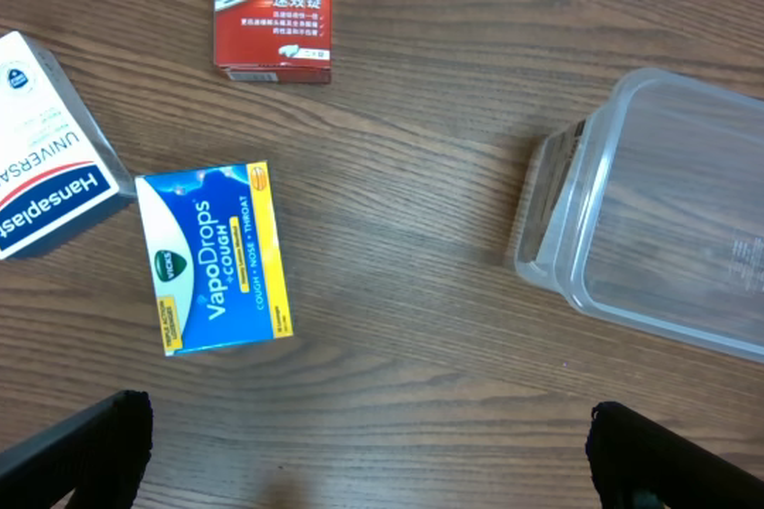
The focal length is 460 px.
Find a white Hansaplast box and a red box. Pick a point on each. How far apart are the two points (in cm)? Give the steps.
White Hansaplast box: pixel (12, 149), depth ≈ 26.0 cm
Red box: pixel (273, 34), depth ≈ 27.7 cm
Difference in the image plane ≈ 16.4 cm
Depth difference = 27.7 - 26.0 = 1.7 cm
Distance = √(difference in the image plane² + depth difference²) = √(16.4² + 1.7²) = 16.5 cm
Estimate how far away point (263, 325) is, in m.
0.287
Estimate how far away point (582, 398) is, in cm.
34.4
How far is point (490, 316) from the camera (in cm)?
33.3
